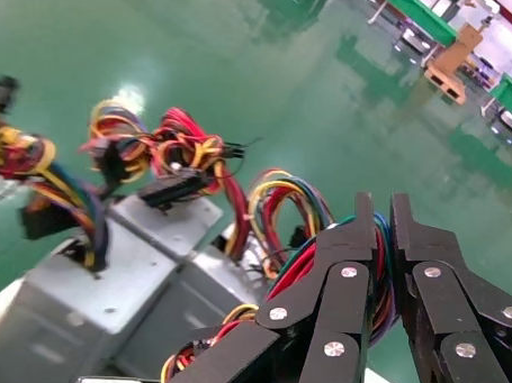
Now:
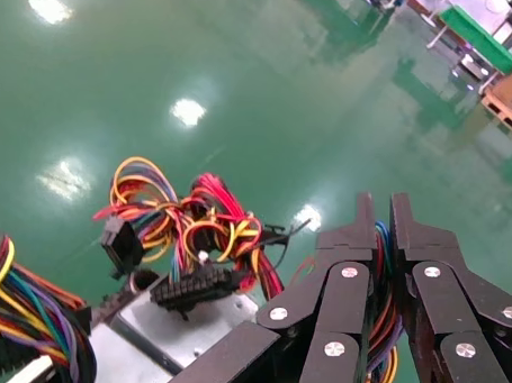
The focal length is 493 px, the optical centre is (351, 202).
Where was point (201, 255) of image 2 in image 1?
[174, 165]
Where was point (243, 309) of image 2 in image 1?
[211, 213]
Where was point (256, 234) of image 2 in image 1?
[217, 150]
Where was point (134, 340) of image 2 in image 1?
[129, 227]
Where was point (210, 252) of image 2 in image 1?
[181, 164]
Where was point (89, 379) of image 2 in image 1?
[99, 241]
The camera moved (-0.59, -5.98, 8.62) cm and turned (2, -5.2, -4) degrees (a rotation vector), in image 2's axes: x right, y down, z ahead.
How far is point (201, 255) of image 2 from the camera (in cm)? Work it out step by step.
In image 1: (174, 165)
Lens distortion: small
With the camera's turn undone = (174, 165) rotated by (-2, 5.2, 4) degrees = (226, 173)
Parallax in y = 173 − 255 = -82 px
Pixels from centre = 173 − 202 = -29 px
Depth = (focal length × move down − pixels from centre × move ahead) ÷ parallax = (493 × (-5.98) − (-29) × 8.62) ÷ (-82) = (-2948.14 − (-249.98)) ÷ (-82) = -2698.16 ÷ (-82) = 32.9 cm
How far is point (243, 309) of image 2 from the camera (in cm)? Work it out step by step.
In image 1: (211, 213)
Lens distortion: small
With the camera's turn undone = (211, 213) rotated by (-2, 5.2, 4) degrees = (257, 222)
Parallax in y = 222 − 309 = -87 px
Pixels from centre = 222 − 202 = 20 px
Depth = (focal length × move down − pixels from centre × move ahead) ÷ parallax = (493 × (-5.98) − 20 × 8.62) ÷ (-87) = (-2948.14 − 172.4) ÷ (-87) = -3120.54 ÷ (-87) = 35.9 cm
